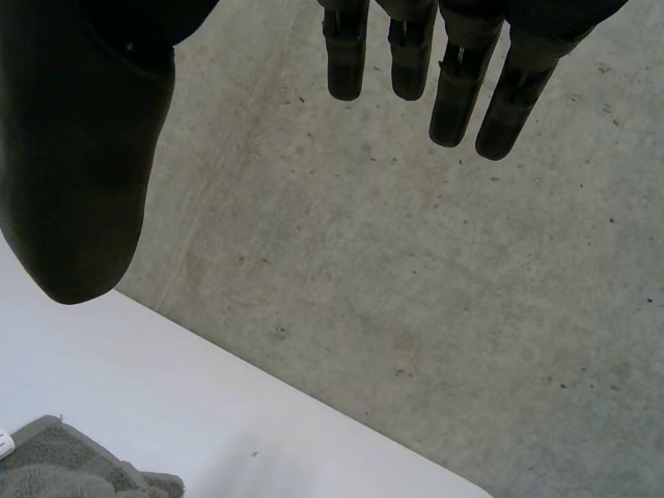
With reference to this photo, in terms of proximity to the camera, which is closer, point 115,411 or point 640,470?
point 115,411

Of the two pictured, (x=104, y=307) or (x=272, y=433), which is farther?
(x=104, y=307)

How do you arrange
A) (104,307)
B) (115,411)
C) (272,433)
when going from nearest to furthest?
(115,411) < (272,433) < (104,307)

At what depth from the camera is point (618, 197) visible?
59.3 cm

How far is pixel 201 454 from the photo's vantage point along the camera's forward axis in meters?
0.433

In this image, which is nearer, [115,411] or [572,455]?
[115,411]

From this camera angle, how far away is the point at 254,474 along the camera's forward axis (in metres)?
0.443

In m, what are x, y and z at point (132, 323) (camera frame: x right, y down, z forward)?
(-0.301, 0.119, 0.624)

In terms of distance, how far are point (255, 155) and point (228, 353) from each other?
1.079 ft

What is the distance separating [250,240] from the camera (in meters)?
0.668

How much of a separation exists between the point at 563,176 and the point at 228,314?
56.5 centimetres

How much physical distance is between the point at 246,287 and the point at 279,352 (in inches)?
4.72

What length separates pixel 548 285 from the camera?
0.616 m

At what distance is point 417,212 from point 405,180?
5.3cm

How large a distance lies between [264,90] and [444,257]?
15.19 inches

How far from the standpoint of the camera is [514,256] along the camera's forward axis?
2.030 feet

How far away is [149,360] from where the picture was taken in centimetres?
55.2

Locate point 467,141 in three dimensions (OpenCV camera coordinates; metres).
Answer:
(0.209, -0.157, 0.614)

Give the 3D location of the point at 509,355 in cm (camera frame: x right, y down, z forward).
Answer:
(28.2, 17.1, 63.2)

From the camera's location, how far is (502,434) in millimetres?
643

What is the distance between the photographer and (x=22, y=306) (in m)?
0.529

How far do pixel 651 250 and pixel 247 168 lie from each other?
2.036ft

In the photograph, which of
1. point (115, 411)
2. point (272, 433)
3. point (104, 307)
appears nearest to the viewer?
point (115, 411)
